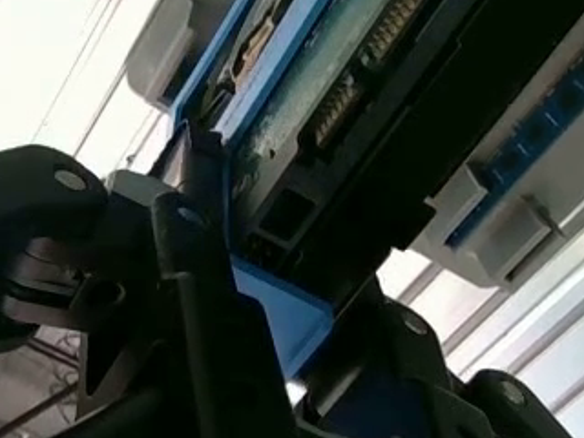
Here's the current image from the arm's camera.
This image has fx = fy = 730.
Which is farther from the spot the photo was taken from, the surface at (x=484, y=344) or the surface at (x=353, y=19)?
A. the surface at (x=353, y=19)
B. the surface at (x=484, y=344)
B
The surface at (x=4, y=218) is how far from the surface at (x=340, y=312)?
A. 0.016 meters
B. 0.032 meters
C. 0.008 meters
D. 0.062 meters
D
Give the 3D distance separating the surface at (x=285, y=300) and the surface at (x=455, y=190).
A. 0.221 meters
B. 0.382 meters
A
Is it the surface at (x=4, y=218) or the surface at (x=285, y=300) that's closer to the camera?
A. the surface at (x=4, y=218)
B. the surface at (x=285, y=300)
A
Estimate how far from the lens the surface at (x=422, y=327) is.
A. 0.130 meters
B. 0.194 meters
A
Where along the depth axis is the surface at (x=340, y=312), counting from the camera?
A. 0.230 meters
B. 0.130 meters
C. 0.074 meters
B
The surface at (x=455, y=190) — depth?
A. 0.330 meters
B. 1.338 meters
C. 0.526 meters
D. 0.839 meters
A
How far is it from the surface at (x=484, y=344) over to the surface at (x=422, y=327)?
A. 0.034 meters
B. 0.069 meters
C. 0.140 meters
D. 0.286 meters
D
